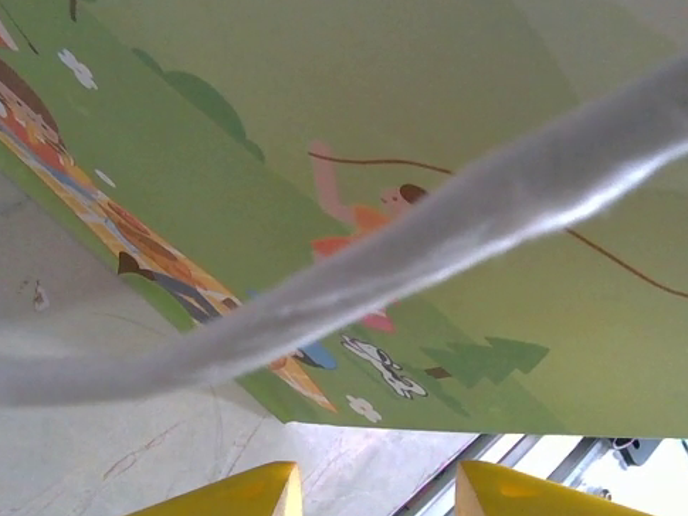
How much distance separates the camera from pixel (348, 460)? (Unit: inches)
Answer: 10.2
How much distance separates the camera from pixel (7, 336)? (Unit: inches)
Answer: 8.3
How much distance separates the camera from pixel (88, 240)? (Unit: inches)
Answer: 8.7
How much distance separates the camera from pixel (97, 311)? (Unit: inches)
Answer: 8.9
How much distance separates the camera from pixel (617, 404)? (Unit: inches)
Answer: 3.6
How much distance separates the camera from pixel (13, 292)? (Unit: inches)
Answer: 8.4
